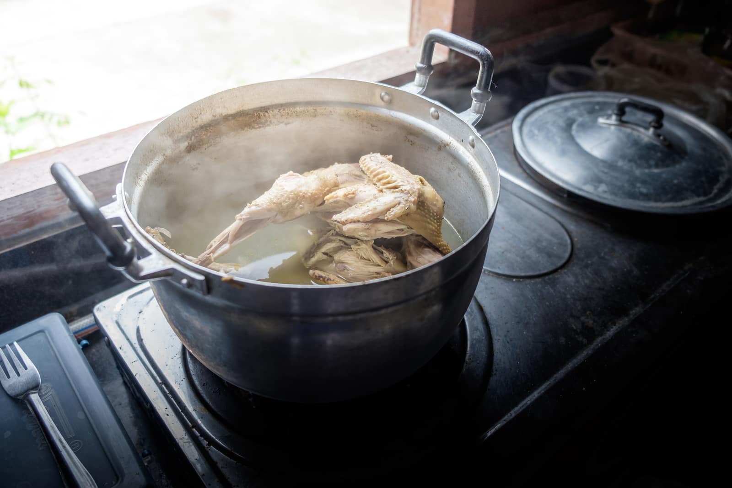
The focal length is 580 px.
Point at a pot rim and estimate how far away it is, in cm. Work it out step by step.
Pixel: (290, 285)
Edges: (126, 212), (497, 185)
Apparent span = sqrt((497 - 126)^2 + (212 - 185)^2) = 372 px
True span ≈ 27.4 cm
Depth = focal length * true span / apparent span = 580 * 27.4 / 372 = 42.7 cm
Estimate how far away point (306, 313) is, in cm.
42.2
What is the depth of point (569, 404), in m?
0.58
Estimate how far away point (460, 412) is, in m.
0.56
